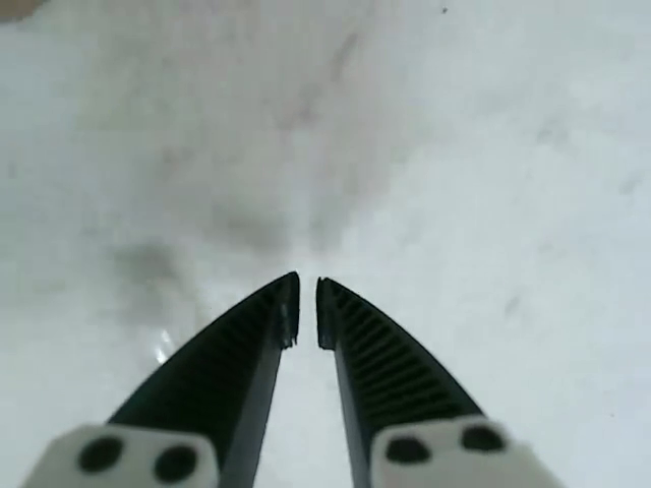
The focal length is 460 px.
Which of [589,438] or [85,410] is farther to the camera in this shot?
[589,438]

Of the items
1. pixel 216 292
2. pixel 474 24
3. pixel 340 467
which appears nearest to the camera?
pixel 474 24

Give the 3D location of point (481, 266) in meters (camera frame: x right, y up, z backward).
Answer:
(0.050, -0.008, -0.157)

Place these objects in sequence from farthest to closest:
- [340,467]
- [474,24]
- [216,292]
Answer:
[340,467] → [216,292] → [474,24]

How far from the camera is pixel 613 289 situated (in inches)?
6.73

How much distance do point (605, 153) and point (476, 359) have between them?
0.084m

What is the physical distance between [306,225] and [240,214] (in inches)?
0.82

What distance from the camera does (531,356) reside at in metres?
0.176

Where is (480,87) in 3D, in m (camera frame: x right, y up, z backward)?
(0.042, 0.045, -0.133)

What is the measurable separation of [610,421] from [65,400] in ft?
0.709

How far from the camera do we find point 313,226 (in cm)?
14.6

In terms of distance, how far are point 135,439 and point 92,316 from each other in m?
0.084

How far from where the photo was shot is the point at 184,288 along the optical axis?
0.148 m

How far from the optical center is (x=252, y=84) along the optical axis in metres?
0.127

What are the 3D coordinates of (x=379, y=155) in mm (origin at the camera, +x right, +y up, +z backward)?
(13, 27, -137)

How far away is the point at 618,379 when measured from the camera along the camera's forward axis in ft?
0.622

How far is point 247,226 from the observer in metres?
0.144

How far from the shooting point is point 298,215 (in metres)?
0.144

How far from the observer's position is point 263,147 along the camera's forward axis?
0.135 meters

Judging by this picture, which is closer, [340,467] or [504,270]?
[504,270]

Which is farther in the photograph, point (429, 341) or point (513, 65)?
point (429, 341)
